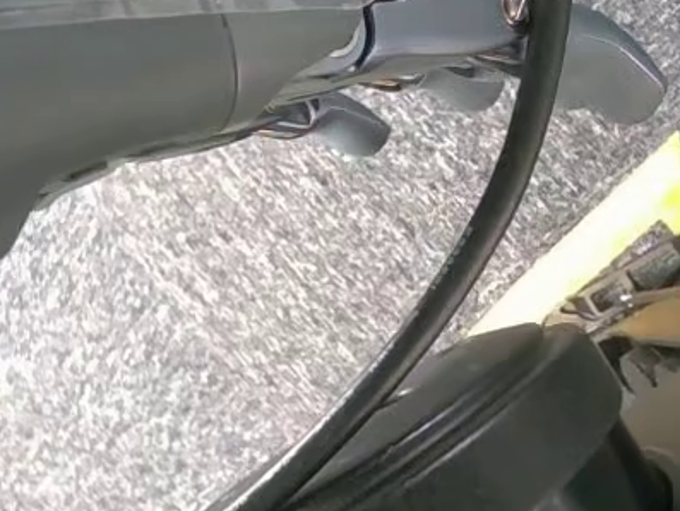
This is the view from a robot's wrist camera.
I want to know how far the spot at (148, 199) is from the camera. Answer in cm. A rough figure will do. approx. 88 centimetres
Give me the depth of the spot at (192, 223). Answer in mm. approx. 866 millimetres
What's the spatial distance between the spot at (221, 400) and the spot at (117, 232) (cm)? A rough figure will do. approx. 23 centimetres
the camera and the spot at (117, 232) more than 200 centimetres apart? no
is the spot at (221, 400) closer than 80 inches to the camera yes
